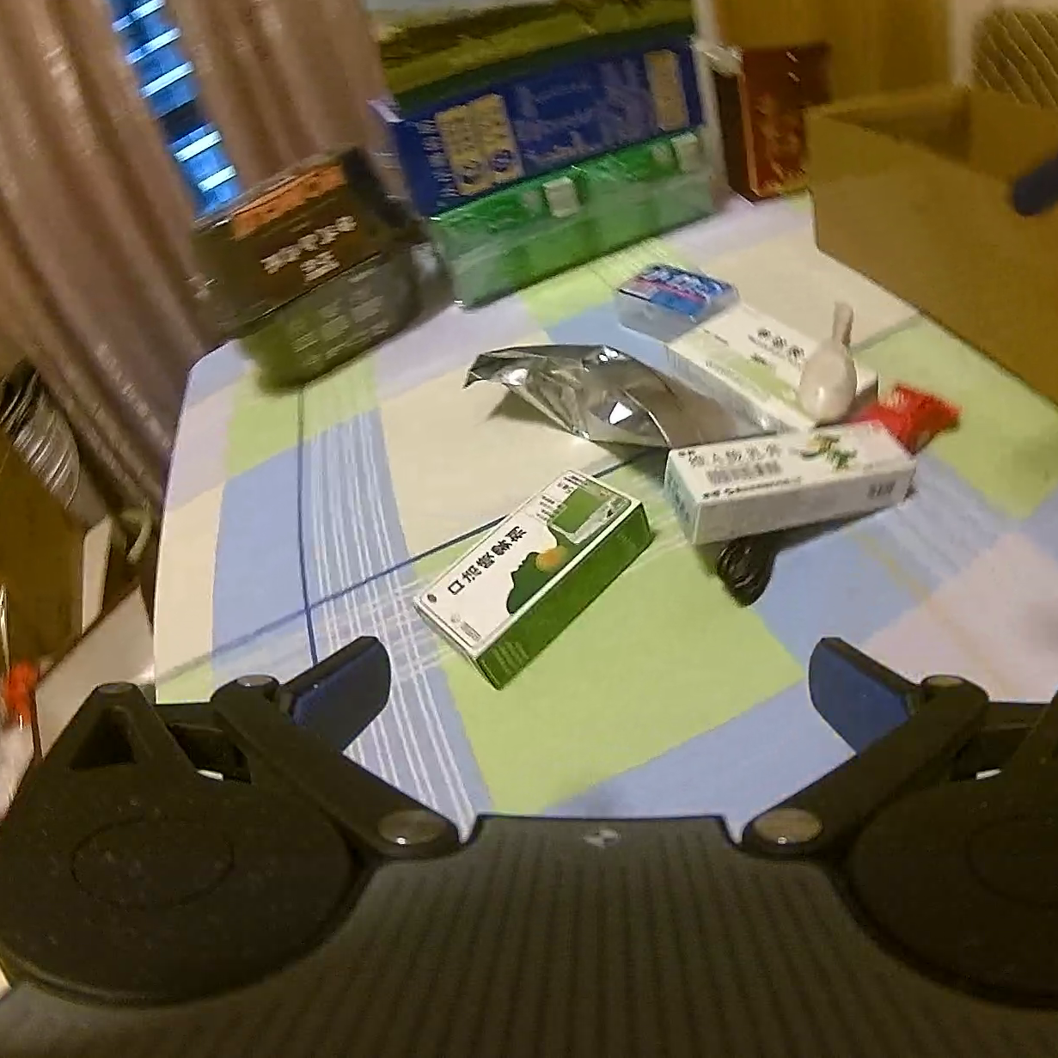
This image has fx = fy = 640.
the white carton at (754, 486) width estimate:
4.7 cm
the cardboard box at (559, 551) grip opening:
6.1 cm
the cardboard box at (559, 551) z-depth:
30.9 cm
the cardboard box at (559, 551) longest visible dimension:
11.2 cm
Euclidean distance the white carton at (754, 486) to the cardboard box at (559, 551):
9.8 cm
